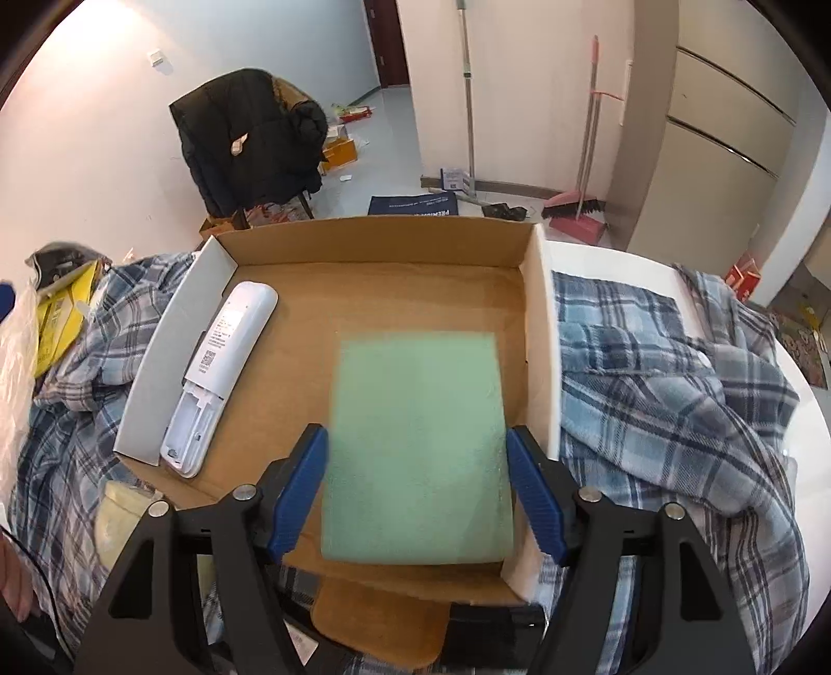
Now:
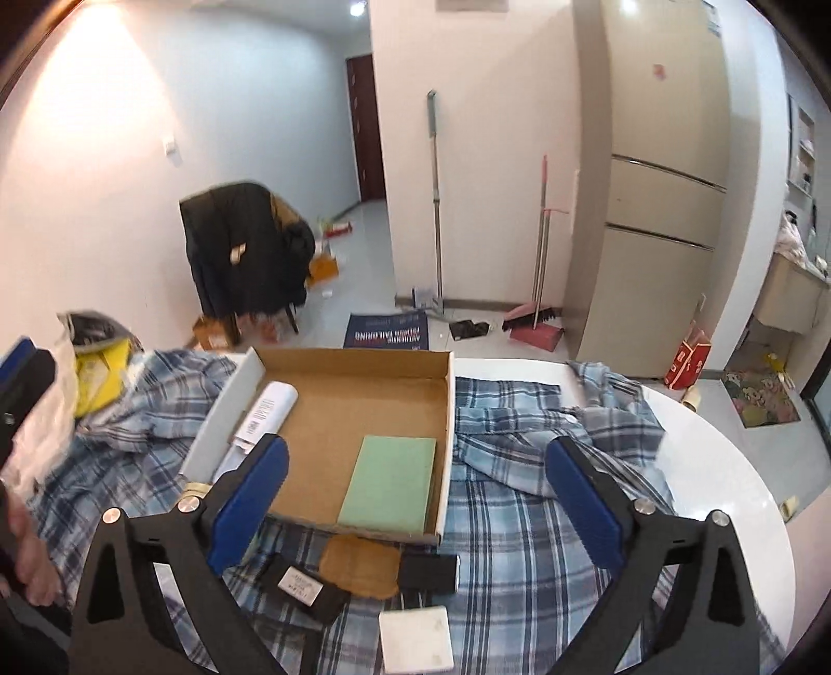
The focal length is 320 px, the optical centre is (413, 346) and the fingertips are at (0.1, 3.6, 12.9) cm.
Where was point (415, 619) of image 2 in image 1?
out of view
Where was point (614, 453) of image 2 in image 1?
[753, 427]
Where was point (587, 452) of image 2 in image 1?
[734, 424]
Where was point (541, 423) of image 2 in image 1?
[671, 364]
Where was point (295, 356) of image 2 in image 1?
[276, 239]
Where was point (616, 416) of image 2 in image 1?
[757, 367]
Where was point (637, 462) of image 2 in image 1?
[773, 444]
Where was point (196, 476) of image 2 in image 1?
[136, 446]
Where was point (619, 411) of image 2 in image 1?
[759, 359]
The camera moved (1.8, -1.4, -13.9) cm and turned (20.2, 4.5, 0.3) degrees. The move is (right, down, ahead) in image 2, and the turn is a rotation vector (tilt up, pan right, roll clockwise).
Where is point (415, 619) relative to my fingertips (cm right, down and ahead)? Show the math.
In image 1: out of view, so can't triangulate
Depth ≈ 15.3 cm
Right of the camera ≈ 0.1 cm
Down from the camera ≈ 17.9 cm
Offset = (right, down, depth) - fingertips = (0.1, 17.9, 15.3) - (0.1, 3.6, 12.9) = (0.0, 14.3, 2.4) cm
Between the fingers? no
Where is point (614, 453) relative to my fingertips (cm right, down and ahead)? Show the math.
In image 1: (753, 427)
Lens distortion: too large to triangulate
Depth ≈ 23.7 cm
Right of the camera ≈ 18.2 cm
Down from the camera ≈ 9.7 cm
Offset = (right, down, depth) - fingertips = (18.2, 9.7, 23.7) - (0.1, 3.6, 12.9) = (18.1, 6.1, 10.8) cm
Between the fingers? no
